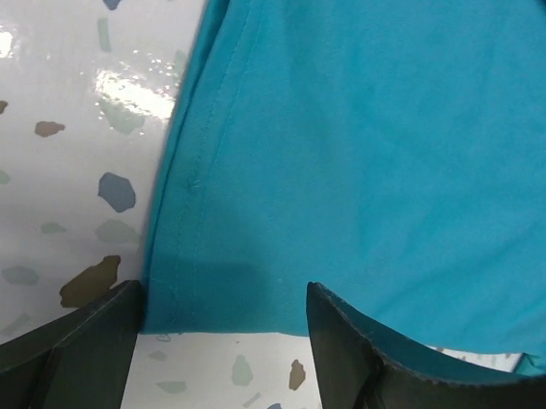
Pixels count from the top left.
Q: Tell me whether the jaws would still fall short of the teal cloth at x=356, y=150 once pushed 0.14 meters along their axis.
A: No.
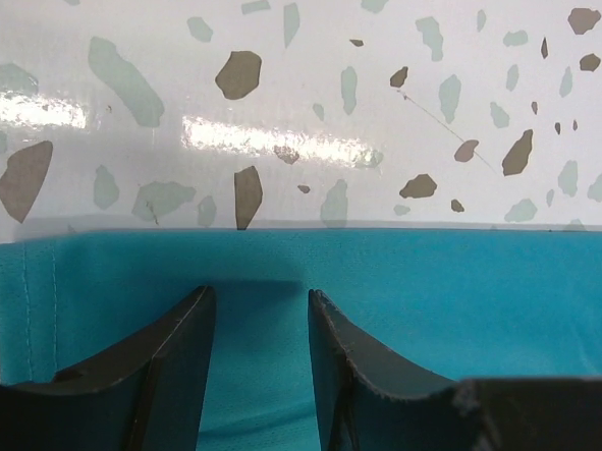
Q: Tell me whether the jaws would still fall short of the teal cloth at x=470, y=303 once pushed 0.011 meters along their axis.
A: Yes.
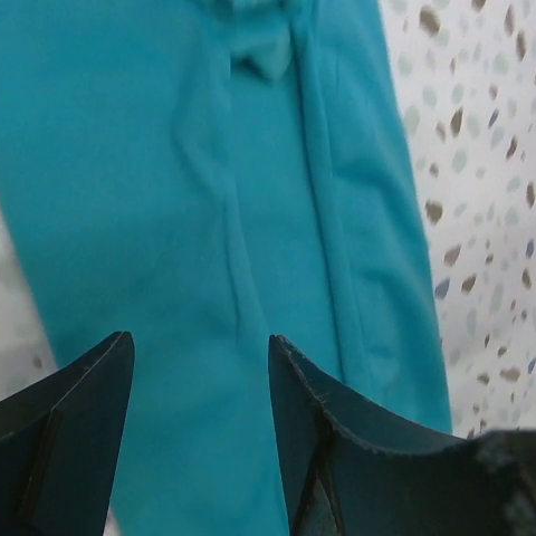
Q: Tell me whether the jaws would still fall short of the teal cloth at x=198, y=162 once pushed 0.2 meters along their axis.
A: No.
